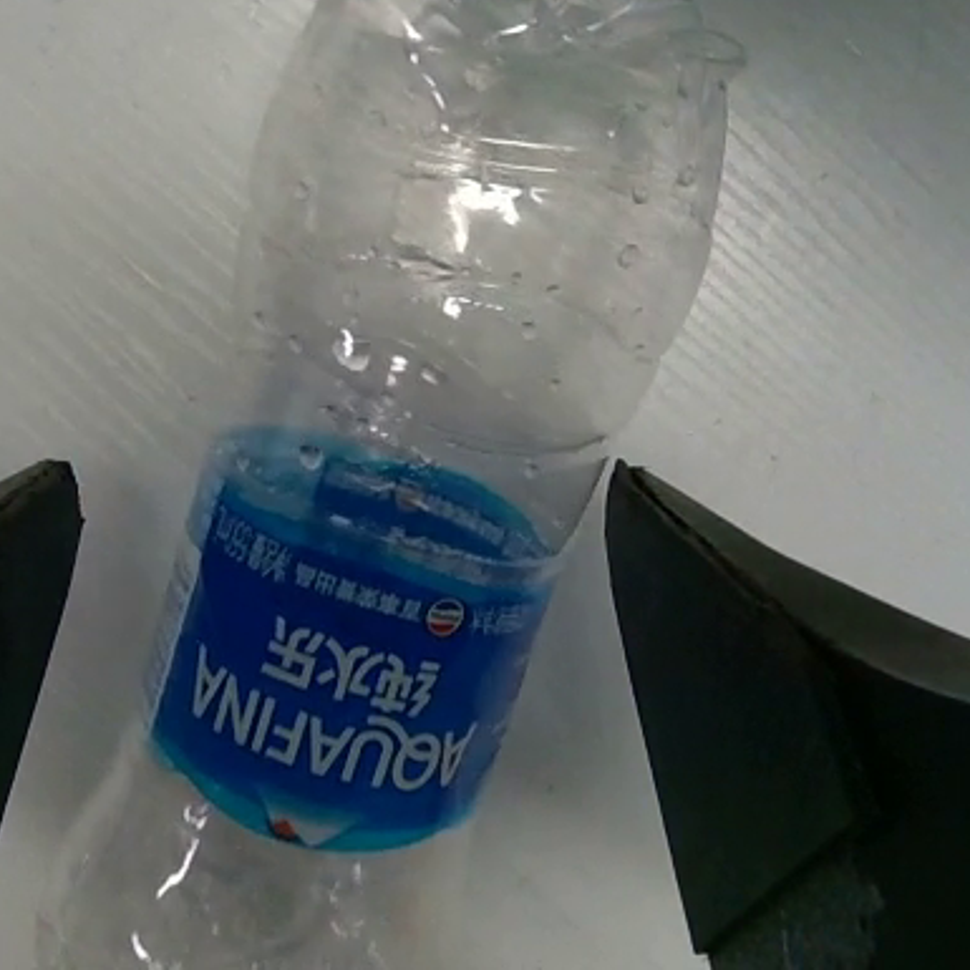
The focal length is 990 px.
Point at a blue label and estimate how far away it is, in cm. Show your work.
Position in the image: (343, 656)
Edge pixels: (293, 842), (394, 463)
Apparent span = √((394 − 293)² + (842 − 463)²) = 392 px
True span ≈ 5.2 cm
Distance = focal length × true span / apparent span = 990 × 5.2 / 392 = 13.1 cm
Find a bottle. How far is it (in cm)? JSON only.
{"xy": [490, 170], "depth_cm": 17.6}
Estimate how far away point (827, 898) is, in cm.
7.8
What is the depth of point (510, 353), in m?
0.18
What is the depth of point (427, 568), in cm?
13.1
